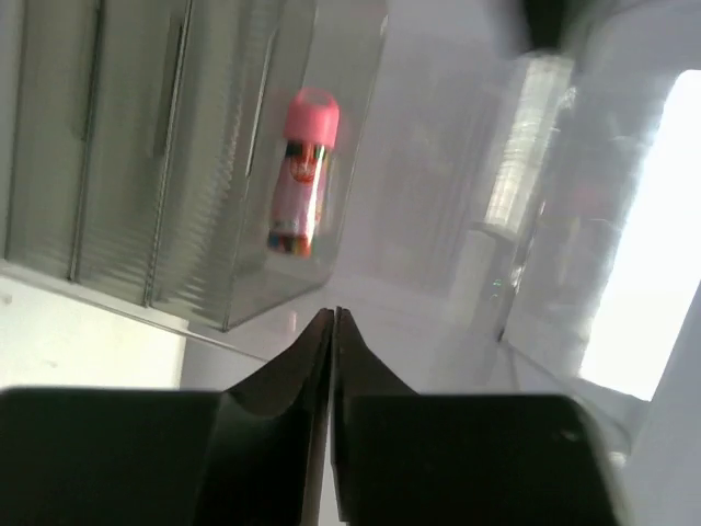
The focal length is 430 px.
Operator: Is it the case that the spot at (334,346) is closer to the camera than the spot at (537,149)? Yes or no?
Robot: Yes.
Operator: The spot at (90,63) is how far from the camera?
Robot: 0.223 m.
Operator: Compute the depth of the spot at (434,285) in camera coordinates.
Robot: 0.425 m.
Operator: The spot at (164,256) and the spot at (440,157): which of them is farther from the lens?
Robot: The spot at (440,157).
Operator: What's the camera's distance to the spot at (560,326)?
Robot: 0.414 m.
